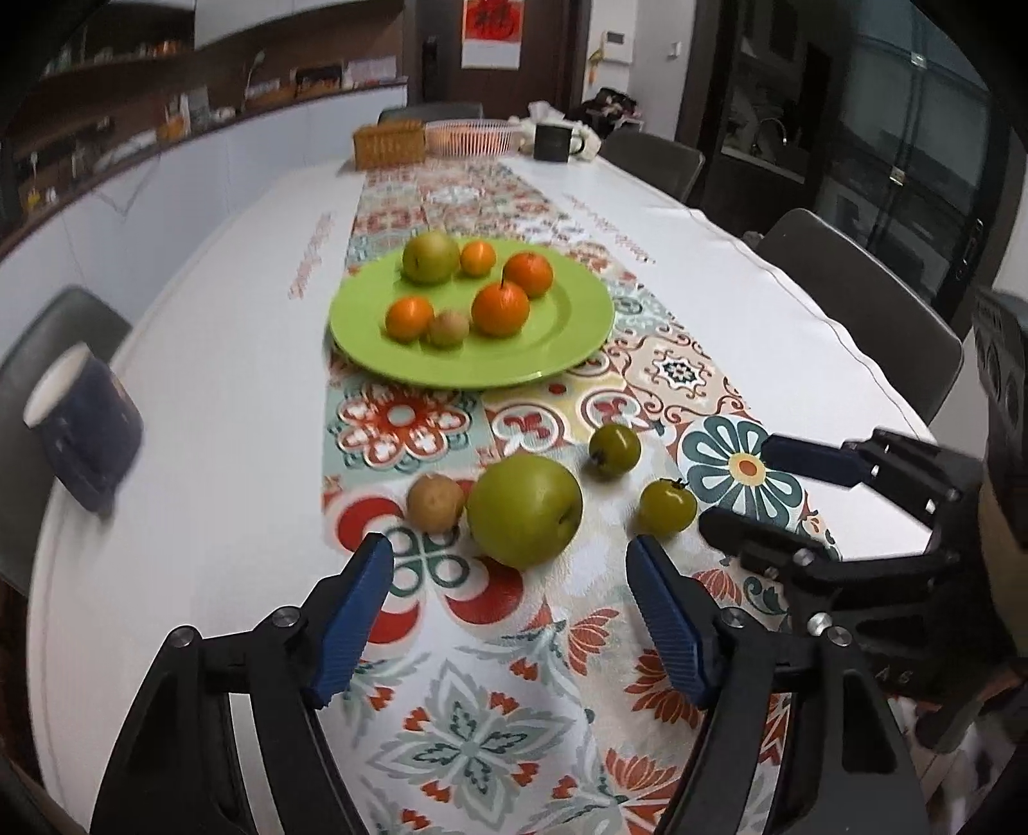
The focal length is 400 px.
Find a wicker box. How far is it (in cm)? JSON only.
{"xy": [389, 145], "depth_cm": 64.8}
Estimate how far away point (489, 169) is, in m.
0.665
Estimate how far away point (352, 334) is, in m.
0.250
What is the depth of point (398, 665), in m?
0.142
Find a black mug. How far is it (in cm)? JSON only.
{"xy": [554, 142], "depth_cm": 70.7}
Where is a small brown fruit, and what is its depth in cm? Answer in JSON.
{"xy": [435, 503], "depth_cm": 16.9}
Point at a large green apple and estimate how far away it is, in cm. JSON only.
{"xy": [524, 511], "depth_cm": 14.6}
